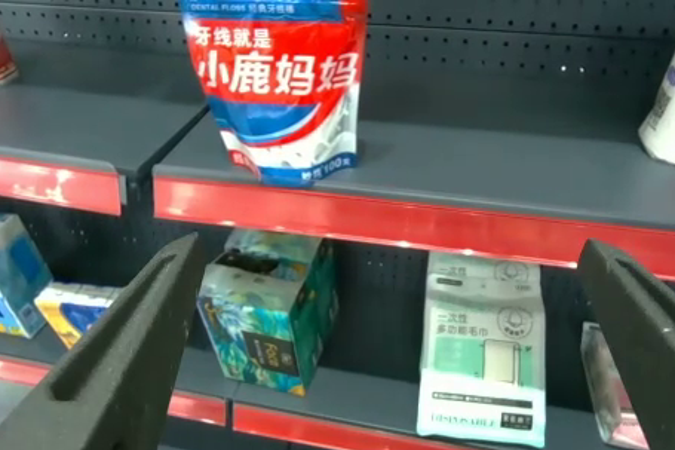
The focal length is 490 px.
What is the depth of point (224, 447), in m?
1.173
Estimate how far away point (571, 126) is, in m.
0.522
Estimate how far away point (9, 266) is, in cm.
87.5
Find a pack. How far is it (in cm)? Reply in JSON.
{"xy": [278, 49], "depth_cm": 38.1}
